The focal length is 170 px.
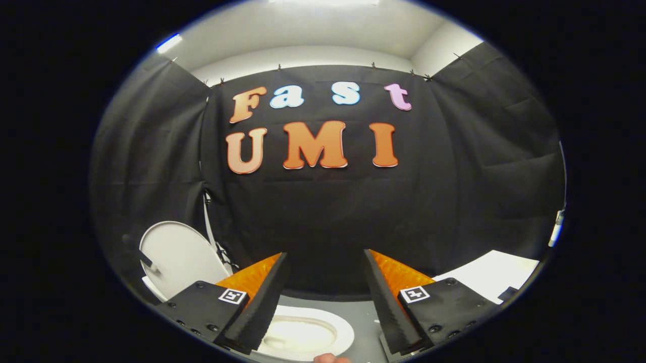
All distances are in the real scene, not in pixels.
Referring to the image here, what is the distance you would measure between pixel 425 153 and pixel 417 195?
35.2cm

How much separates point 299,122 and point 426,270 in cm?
165.6

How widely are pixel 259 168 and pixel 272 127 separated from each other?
35.4 centimetres

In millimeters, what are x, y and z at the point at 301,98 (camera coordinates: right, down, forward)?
(-189, -765, 1048)

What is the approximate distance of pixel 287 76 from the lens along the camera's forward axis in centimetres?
105.6

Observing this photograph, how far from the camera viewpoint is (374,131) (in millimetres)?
1004

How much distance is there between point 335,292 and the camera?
1.112 meters

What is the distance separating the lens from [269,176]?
1.083 metres

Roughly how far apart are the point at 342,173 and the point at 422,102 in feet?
3.188

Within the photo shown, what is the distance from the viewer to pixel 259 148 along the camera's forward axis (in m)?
1.080

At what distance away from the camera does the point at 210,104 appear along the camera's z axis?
3.563 ft

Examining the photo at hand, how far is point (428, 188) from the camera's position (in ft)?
3.298

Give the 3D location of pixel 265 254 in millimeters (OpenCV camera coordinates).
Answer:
(-491, 605, 1164)

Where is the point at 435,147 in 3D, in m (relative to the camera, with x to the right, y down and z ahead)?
(0.803, -0.348, 0.998)

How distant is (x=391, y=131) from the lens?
3.273ft

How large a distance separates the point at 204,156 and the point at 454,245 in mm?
2313

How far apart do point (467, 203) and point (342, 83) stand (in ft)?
4.720

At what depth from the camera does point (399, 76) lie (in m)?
0.997
